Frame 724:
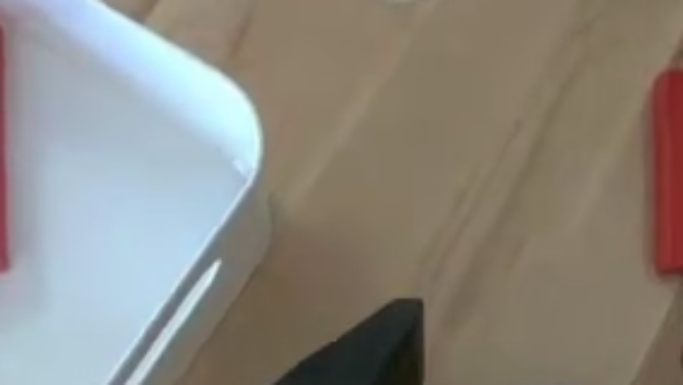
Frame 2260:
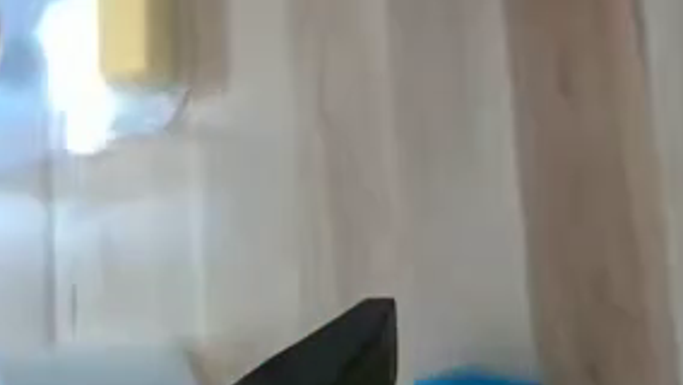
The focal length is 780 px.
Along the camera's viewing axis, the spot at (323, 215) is twenty-eight centimetres out.
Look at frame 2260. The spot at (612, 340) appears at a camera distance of twenty-two centimetres.
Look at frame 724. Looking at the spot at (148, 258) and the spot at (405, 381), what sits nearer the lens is the spot at (405, 381).
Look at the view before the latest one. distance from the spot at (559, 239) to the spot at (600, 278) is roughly two centimetres
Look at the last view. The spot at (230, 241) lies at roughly thirty-one centimetres from the camera.
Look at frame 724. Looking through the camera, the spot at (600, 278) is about twenty-seven centimetres away.
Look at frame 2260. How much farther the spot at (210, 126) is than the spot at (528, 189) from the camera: eight centimetres.
